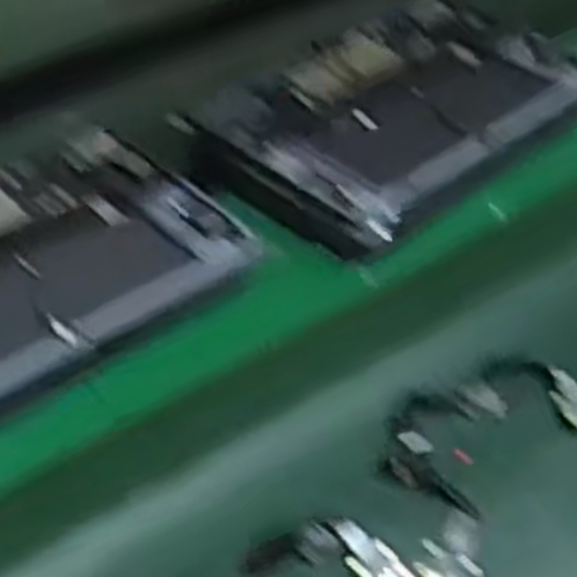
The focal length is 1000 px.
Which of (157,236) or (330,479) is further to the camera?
(157,236)

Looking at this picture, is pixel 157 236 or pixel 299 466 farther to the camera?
pixel 157 236

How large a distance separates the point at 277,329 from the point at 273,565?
0.14 metres

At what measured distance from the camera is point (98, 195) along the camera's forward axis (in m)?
0.60

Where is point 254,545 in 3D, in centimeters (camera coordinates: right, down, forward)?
(-1.5, 11.6, 44.6)

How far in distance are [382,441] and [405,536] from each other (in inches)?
2.13

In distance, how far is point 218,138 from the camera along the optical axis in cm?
63.8

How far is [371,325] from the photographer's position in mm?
544

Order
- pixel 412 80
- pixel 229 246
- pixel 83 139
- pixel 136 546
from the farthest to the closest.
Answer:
pixel 412 80 > pixel 83 139 > pixel 229 246 > pixel 136 546

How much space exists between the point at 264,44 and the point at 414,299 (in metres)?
0.31

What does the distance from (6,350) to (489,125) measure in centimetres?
33.2

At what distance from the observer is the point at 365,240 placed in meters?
0.58

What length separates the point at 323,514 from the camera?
1.507ft

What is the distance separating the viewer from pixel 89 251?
0.56m

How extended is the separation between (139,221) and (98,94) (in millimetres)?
164

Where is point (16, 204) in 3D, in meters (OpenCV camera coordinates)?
(-0.160, -0.050, 0.584)

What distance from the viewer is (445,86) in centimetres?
69.3

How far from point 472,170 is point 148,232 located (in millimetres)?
199

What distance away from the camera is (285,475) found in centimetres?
48.1

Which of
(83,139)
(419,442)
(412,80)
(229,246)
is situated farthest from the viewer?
(412,80)

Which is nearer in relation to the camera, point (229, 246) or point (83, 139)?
point (229, 246)

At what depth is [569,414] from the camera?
50.8 centimetres

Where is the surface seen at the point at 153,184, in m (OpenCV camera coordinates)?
(-0.082, -0.063, 0.609)
